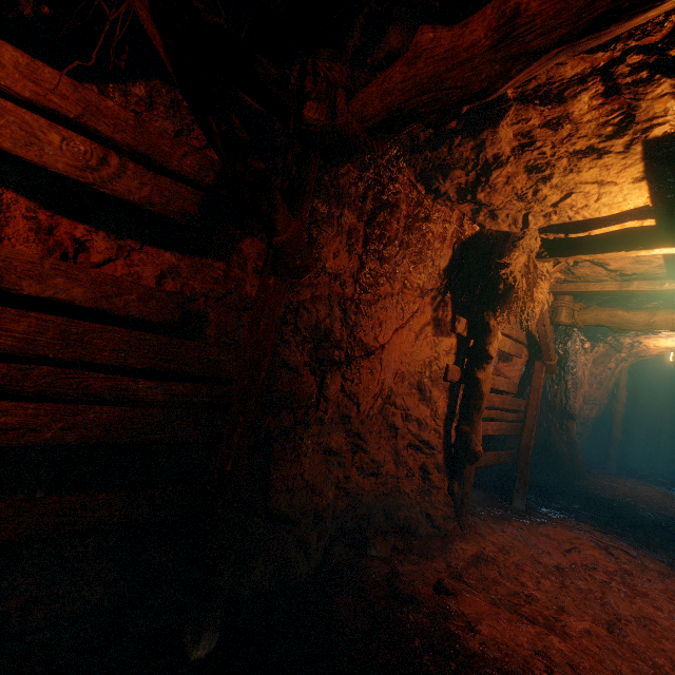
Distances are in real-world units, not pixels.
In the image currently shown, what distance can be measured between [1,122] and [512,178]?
13.8 feet

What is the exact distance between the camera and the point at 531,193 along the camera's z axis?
397 centimetres

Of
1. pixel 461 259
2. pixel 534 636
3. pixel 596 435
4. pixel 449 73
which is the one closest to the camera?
pixel 449 73

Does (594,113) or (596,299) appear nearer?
(594,113)

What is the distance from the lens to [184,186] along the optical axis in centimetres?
226

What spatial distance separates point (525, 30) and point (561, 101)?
1.48m

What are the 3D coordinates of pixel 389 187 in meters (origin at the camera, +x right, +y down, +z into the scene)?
(0.61, -1.76, 3.94)

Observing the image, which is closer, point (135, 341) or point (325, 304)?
point (135, 341)

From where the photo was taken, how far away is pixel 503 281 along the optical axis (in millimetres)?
4801

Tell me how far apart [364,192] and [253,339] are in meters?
2.30

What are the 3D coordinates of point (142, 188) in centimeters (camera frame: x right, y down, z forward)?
(-121, -93, 210)

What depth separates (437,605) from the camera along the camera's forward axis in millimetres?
3074

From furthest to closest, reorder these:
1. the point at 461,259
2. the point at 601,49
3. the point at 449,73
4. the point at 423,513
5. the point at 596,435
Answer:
the point at 596,435 → the point at 461,259 → the point at 423,513 → the point at 601,49 → the point at 449,73

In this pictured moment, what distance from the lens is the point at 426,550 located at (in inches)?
167

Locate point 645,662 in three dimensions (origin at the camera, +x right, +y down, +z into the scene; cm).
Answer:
(279, 294, 305)

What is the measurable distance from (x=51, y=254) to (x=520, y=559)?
5856 mm

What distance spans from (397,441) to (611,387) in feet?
40.8

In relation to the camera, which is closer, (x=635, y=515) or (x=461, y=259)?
(x=461, y=259)

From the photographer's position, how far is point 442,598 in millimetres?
3211

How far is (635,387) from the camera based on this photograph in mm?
14156

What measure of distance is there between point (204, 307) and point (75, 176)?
3.53 feet

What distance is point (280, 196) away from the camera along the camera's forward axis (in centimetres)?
227

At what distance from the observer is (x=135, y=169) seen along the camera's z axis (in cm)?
206
